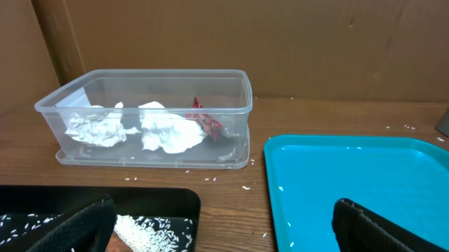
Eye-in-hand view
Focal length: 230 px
Centering the tool tip on the teal tray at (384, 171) calls for a sideways translation of 24.7 cm right.
The remaining forward travel before the fingers are even with the teal tray is 21.3 cm.
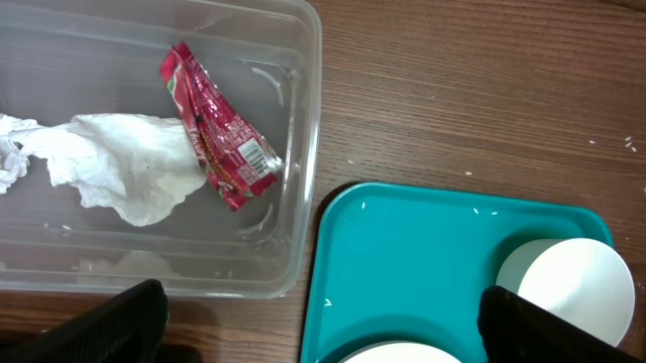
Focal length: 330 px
Centering the tool tip on the cup at (566, 273) calls for a sideways translation of 24.7 cm right.
The remaining forward travel before the fingers are even with the red-and-white crinkled wrapper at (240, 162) is 18.7 cm.
